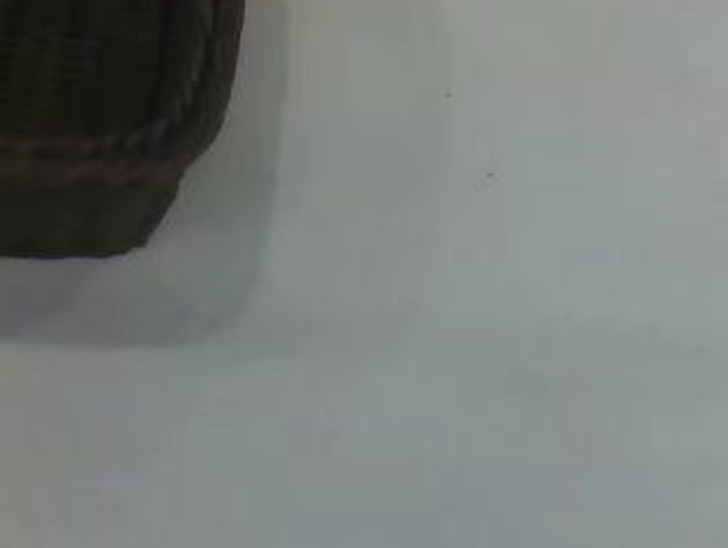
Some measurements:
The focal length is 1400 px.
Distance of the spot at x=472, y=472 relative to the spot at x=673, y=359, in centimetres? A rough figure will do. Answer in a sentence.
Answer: A string stretched from the spot at x=673, y=359 to the spot at x=472, y=472 would measure 9 centimetres.
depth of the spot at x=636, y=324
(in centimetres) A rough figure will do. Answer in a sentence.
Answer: The distance between the lens and the spot at x=636, y=324 is 51 centimetres.
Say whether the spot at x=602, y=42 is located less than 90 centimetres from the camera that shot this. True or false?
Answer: true
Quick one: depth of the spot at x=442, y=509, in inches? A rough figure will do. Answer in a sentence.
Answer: The range from the camera to the spot at x=442, y=509 is 18 inches.
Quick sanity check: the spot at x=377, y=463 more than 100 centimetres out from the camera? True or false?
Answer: false
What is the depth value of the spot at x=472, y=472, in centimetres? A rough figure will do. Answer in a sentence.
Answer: The spot at x=472, y=472 lies at roughly 48 centimetres from the camera.
